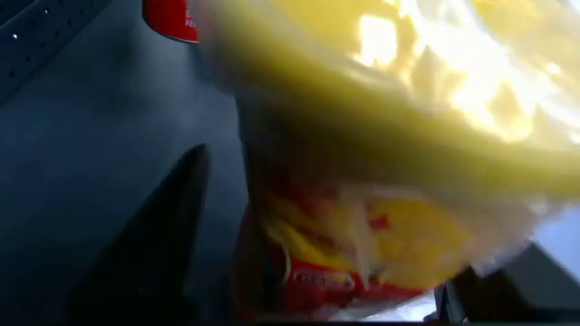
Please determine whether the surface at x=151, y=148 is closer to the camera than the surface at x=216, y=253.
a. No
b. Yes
a
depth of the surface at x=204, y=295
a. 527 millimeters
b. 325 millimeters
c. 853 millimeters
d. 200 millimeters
d
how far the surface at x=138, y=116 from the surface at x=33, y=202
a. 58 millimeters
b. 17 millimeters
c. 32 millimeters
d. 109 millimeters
d
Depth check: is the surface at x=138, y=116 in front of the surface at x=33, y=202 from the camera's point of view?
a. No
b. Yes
a
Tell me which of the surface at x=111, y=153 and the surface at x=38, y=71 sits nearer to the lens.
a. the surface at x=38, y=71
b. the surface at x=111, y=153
b
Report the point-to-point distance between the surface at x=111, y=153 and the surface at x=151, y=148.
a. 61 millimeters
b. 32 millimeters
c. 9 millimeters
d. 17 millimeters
b
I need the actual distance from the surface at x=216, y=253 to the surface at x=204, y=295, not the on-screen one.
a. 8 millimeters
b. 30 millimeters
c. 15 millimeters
b
